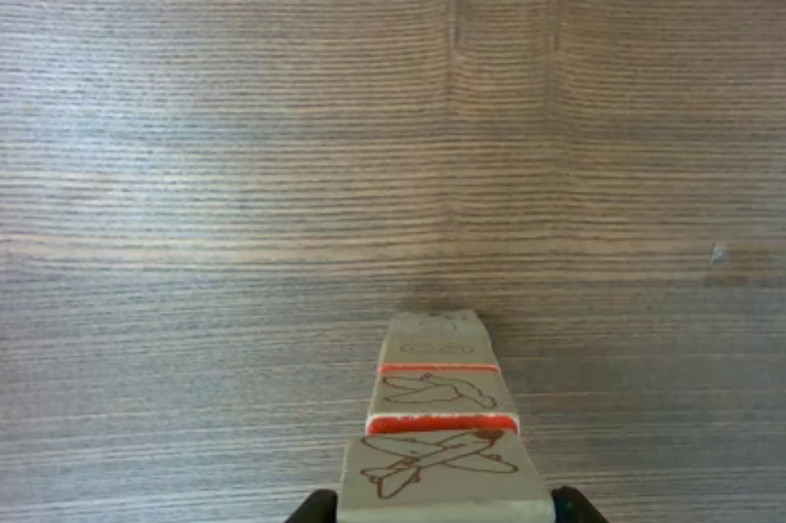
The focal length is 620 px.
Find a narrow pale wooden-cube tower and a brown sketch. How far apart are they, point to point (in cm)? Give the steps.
Narrow pale wooden-cube tower: at (444, 504), depth ≈ 8.7 cm
Brown sketch: at (457, 451), depth ≈ 10.5 cm
Difference across the image ≈ 0.4 cm
Depth difference = 10.5 − 8.7 = 1.8 cm
Straight-line distance = √(difference across the image² + depth difference²) = √(0.4² + 1.8²) = 1.8 cm
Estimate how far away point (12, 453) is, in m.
0.24
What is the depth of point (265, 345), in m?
0.24
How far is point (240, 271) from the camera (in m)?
0.23
